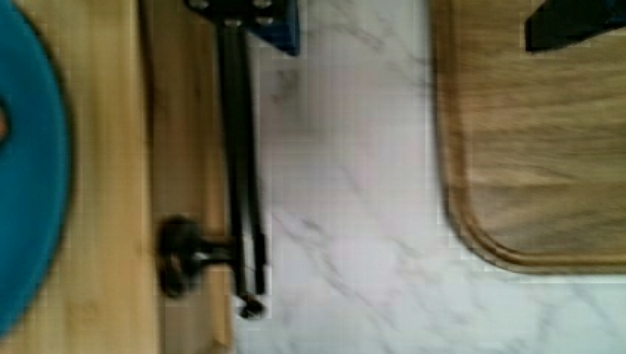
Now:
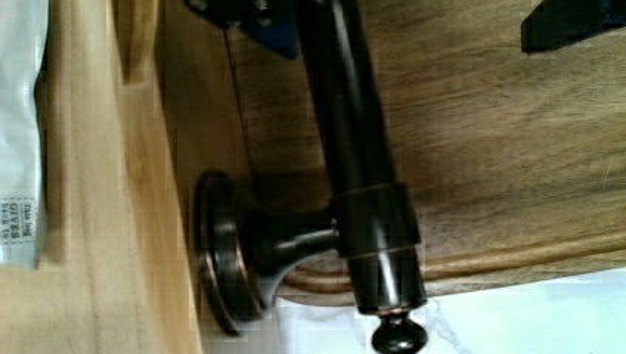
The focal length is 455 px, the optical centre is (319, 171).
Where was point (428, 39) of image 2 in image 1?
[605, 110]
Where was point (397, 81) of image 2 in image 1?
[581, 135]
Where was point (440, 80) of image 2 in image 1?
[610, 138]
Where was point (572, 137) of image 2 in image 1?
out of view
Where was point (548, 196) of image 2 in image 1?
out of view
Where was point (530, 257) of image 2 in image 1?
out of view
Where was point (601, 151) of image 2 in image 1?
out of view
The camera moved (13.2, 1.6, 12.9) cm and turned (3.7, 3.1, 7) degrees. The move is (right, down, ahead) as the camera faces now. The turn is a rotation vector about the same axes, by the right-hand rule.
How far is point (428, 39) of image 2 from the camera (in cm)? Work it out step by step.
Match in image 1: (605, 110)
Lens distortion: small
Without the rotation = (605, 110) rotated by (-3.7, -3.1, -7) degrees = (562, 110)
Disparity in x = 562 - 428 = 134 px
Pixels from centre = 562 - 319 = 243 px
Depth = (focal length × move right - pixels from centre × move ahead) / disparity = (455 × 13.2 - 243 × 12.9) / 134 = (6006 - 3134.7) / 134 = 2871.3 / 134 = 21.4 cm
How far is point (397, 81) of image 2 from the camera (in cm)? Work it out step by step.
Match in image 1: (581, 135)
Lens distortion: small
Without the rotation = (581, 135) rotated by (-3.7, -3.1, -7) degrees = (544, 136)
Disparity in x = 544 - 397 = 147 px
Pixels from centre = 544 - 319 = 225 px
Depth = (focal length × move right - pixels from centre × move ahead) / disparity = (455 × 13.2 - 225 × 12.9) / 147 = (6006 - 2902.5) / 147 = 3103.5 / 147 = 21.1 cm
